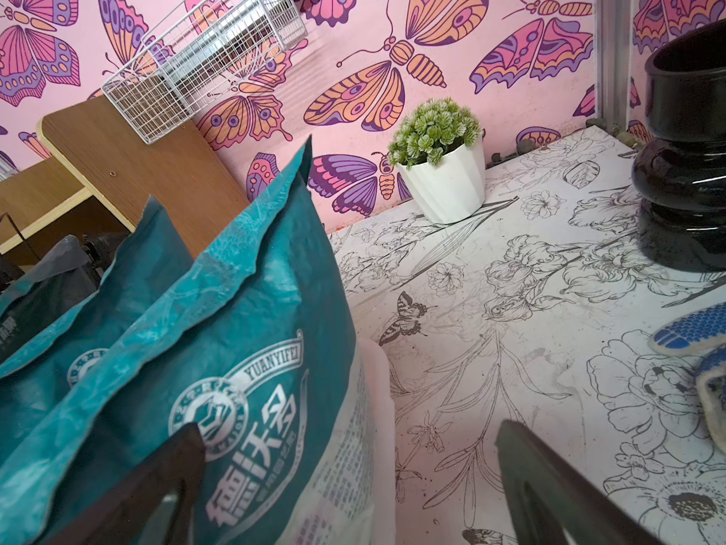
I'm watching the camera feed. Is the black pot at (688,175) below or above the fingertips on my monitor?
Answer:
above
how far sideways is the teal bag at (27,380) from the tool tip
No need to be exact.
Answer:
left: 16 cm
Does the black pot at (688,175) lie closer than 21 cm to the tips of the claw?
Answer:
no
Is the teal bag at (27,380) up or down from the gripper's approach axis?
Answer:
down
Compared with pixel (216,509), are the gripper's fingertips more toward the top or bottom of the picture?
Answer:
top
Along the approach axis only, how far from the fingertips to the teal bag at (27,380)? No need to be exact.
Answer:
5 cm
